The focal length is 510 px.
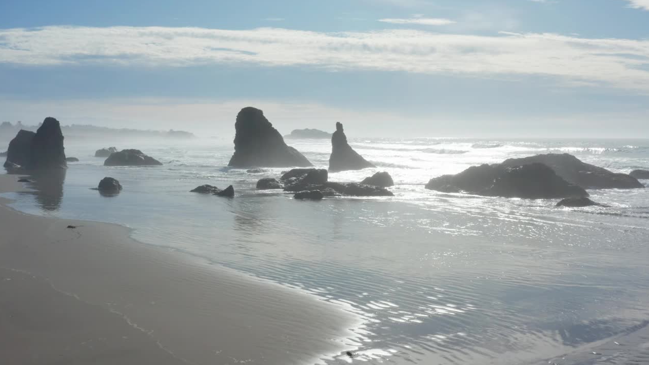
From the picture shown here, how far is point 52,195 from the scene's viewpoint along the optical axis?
88.4 feet

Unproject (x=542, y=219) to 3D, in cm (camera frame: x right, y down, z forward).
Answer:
(868, 148, 2043)

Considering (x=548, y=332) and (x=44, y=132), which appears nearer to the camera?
(x=548, y=332)

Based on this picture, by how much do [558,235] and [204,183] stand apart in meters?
26.7

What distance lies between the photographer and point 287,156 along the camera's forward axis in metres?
63.9

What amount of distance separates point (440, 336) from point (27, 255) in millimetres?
9754

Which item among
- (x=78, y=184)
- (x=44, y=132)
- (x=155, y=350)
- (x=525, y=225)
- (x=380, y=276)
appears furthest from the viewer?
(x=44, y=132)

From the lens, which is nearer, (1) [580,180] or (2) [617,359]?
(2) [617,359]

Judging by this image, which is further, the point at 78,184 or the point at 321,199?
the point at 78,184

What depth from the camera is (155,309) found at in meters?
8.36

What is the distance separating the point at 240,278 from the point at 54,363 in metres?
4.74

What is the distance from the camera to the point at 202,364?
6.37 meters

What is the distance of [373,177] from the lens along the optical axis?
34960 millimetres

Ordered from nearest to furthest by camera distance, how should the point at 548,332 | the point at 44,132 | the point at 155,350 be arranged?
the point at 155,350 → the point at 548,332 → the point at 44,132

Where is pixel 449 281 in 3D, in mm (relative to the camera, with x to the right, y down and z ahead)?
(2616, 2064, 10706)

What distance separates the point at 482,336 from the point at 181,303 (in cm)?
496

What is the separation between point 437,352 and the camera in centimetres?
702

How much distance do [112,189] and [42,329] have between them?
23379 mm

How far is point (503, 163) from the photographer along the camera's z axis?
114ft

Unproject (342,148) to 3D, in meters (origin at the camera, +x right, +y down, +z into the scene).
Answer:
(1.94, -3.69, 55.40)

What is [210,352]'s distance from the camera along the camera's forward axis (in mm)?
6736

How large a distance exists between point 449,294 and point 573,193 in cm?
2188

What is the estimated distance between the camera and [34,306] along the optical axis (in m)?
8.20
